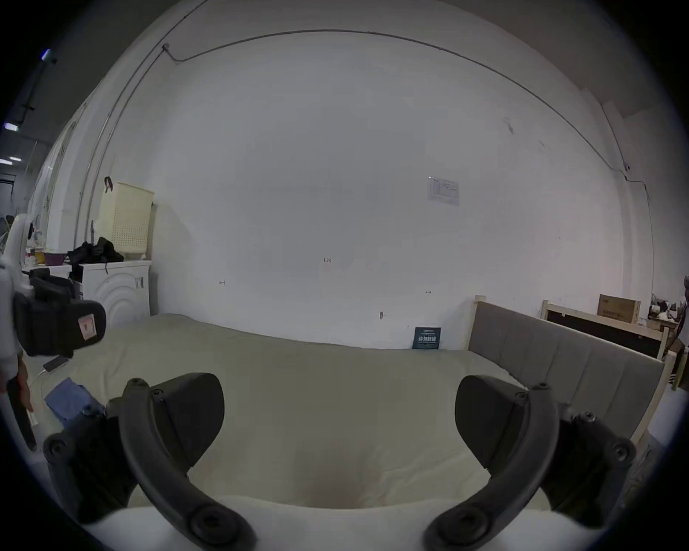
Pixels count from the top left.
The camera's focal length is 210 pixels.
Okay, pixel x=368, y=425 versus pixel x=209, y=146: which one's closer to the camera?
=> pixel x=368, y=425
What is the depth value of pixel x=483, y=292 in cm? Just the number.
=> 120
What is the direct line distance between pixel x=368, y=425 and pixel x=289, y=222 in cm? Just the number.
=> 105
Check whether the distance from the camera to pixel x=282, y=201 is below 80 cm. (Y/N)
=> N.
Find the depth of pixel x=289, y=222. Answer in cm. Just the number.
=> 115
Tell me the distance from the viewpoint to pixel x=439, y=209. Answer in cm. Just the number.
=> 116
